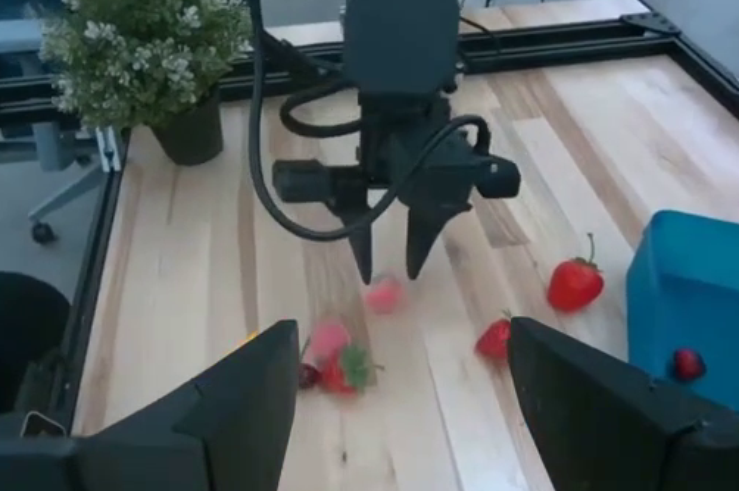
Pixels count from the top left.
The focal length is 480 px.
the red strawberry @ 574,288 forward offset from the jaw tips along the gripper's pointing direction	26.4 cm
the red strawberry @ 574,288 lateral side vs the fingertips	Right
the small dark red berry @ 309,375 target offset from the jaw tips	4.8 cm left; 15.5 cm down; 20.7 cm forward
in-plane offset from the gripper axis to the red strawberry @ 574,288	16.7 cm right; 10.9 cm down
